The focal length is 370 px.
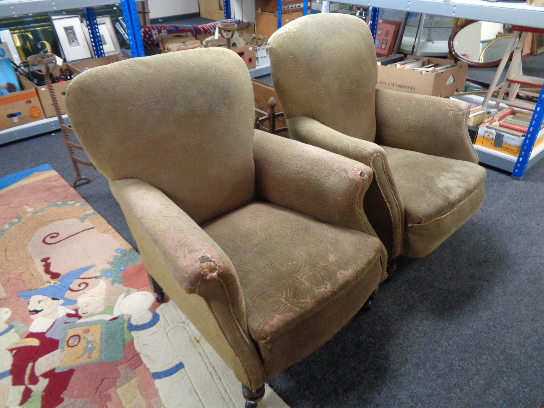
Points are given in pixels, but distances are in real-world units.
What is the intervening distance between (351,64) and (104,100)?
1.00m

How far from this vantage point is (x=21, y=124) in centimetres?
262

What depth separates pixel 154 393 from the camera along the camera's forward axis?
1.11 m

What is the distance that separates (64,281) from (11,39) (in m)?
2.57

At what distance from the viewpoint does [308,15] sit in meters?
1.50

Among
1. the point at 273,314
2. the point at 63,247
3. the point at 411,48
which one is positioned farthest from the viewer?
the point at 411,48

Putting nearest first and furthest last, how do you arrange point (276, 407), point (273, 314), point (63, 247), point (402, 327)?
point (273, 314) → point (276, 407) → point (402, 327) → point (63, 247)

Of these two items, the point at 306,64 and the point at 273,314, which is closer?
the point at 273,314

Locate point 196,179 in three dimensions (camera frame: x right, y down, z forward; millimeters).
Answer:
(-242, -78, 1191)

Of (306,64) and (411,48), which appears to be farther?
(411,48)

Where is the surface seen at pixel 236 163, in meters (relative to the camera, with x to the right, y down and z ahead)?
(-0.12, -0.14, 1.26)

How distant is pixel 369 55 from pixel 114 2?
1699 millimetres

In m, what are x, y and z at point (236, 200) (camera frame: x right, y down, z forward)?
(-0.13, -0.01, 1.31)

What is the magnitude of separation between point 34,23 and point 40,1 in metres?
2.10

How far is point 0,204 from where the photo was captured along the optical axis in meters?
1.97

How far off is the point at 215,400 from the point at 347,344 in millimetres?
466

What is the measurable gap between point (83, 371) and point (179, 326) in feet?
1.04

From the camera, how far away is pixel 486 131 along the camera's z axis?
87.3 inches

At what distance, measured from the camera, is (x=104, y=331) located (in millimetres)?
1304

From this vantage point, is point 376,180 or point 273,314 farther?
point 376,180

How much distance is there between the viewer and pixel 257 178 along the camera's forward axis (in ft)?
4.41

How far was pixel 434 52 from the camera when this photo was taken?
402 cm

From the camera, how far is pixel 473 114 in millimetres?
2359
